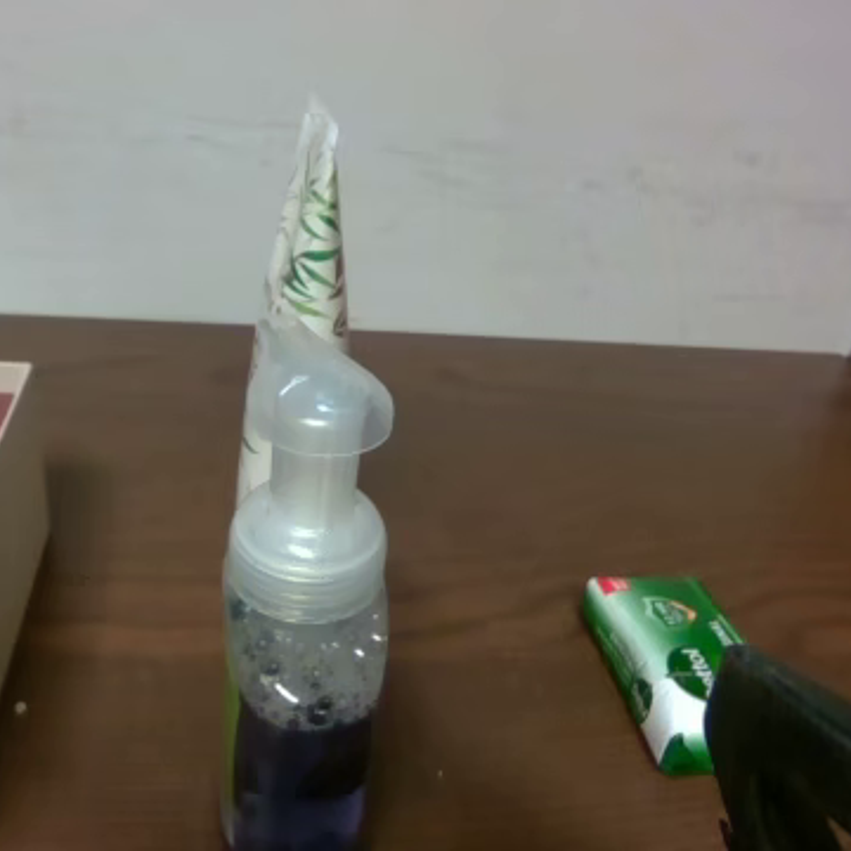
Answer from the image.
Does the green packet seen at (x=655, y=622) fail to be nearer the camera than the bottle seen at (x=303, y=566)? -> yes
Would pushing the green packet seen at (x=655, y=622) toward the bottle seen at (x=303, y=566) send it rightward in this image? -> no
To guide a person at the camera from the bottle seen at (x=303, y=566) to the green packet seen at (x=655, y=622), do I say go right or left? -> right
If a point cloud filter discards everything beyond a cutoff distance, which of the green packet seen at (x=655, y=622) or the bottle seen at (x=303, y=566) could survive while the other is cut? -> the bottle
